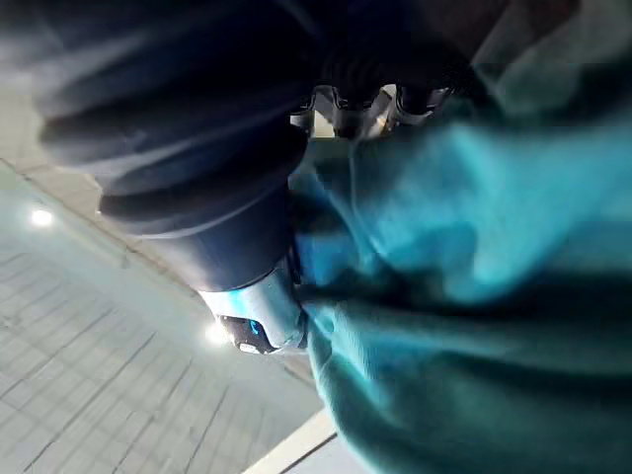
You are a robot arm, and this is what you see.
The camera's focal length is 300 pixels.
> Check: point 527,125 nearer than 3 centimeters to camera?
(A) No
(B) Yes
A
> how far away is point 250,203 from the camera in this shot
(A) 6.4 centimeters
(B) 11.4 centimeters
A
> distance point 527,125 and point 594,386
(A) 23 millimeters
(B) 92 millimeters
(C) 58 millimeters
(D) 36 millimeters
C
